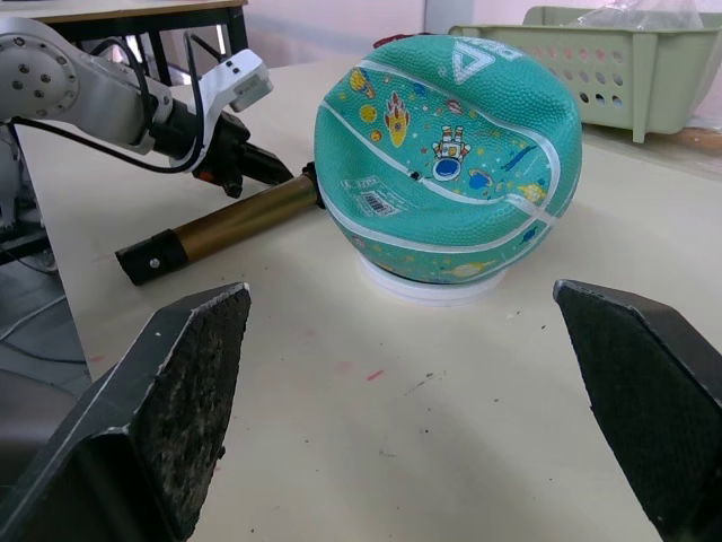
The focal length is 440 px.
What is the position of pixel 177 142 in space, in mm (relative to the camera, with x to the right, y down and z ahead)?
(-151, -103, 362)

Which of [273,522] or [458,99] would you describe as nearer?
[273,522]

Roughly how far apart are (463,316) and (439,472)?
0.11 meters

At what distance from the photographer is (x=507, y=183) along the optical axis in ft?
0.80

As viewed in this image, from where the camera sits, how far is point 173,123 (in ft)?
1.17

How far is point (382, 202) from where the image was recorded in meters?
0.29

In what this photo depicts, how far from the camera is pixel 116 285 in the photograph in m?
0.33

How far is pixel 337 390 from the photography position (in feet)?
0.82

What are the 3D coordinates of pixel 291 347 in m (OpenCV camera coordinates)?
(-0.043, 0.050, 0.277)

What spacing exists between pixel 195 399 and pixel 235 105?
0.35 metres

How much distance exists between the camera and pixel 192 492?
0.07m

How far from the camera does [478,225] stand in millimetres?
236

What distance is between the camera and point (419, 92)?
0.963ft

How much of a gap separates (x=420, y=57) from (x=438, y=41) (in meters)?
0.01

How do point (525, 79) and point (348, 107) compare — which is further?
point (348, 107)

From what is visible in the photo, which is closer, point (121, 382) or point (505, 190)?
point (121, 382)

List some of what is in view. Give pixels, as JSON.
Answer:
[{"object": "small white ring", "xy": [429, 289]}]
